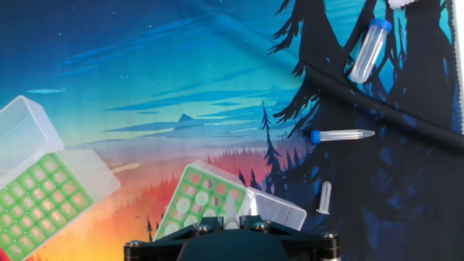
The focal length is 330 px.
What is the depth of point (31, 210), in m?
0.41
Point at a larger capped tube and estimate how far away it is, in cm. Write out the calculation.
Location: (368, 50)
Opposite edges: (357, 83), (383, 19)
Apparent size = sqrt((383 - 357)^2 + (83 - 19)^2) = 69 px
Actual size: about 11.0 cm
Depth = focal length * actual size / apparent size = 330 * 11.0 / 69 = 52.6 cm
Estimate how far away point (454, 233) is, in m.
0.57
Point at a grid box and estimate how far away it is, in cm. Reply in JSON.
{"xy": [36, 203], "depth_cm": 41.1}
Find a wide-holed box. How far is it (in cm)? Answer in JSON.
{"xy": [206, 203], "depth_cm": 41.3}
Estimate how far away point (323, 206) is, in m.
0.55
